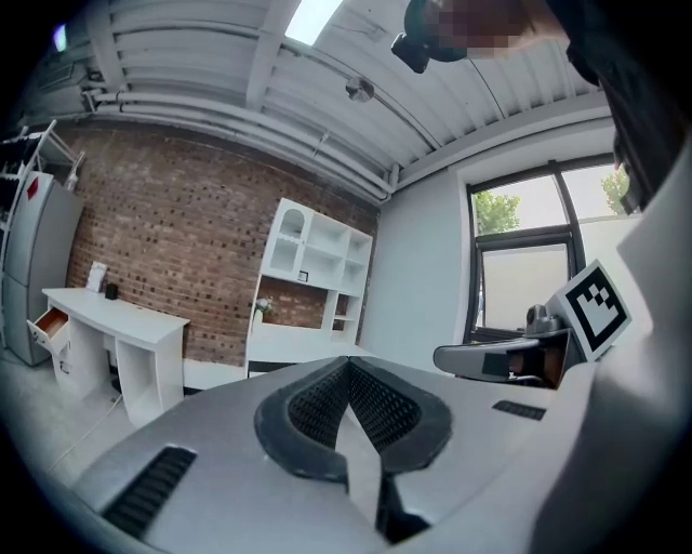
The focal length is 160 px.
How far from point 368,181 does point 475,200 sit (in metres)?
1.184

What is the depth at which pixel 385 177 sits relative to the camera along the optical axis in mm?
1885

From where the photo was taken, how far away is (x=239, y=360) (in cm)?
124.5

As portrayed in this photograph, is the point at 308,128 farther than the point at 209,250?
Yes

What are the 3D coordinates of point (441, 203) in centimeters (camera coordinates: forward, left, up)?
(140.6, -93.4, 70.8)

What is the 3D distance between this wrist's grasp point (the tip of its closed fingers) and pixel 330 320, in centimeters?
142.0

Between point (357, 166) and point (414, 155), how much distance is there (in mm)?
737

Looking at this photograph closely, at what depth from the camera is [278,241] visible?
1.204m

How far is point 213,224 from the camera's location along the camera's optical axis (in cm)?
116.1

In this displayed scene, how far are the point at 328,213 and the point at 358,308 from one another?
1090 millimetres

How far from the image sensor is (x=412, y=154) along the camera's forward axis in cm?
153.5

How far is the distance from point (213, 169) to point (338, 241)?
145.0 cm

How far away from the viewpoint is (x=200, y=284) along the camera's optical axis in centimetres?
110.7

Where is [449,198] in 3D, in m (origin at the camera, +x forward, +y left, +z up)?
(1.346, -0.989, 0.747)

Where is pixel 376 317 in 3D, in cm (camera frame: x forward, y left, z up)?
(180.5, -33.9, -47.8)

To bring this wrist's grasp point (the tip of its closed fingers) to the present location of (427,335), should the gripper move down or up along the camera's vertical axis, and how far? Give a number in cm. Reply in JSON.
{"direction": "down", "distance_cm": 46.7}

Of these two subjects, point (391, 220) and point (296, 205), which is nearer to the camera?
point (296, 205)

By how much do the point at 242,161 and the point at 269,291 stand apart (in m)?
1.326

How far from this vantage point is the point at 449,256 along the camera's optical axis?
126.9cm

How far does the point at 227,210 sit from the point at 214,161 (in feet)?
1.803

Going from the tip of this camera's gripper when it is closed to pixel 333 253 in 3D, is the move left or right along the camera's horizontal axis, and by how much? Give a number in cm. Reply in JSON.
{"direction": "left", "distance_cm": 12.9}

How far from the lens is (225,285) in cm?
122.3

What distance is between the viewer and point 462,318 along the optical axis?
115.6 centimetres

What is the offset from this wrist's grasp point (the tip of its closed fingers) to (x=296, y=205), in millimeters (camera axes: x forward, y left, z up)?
(1151, 423, 639)
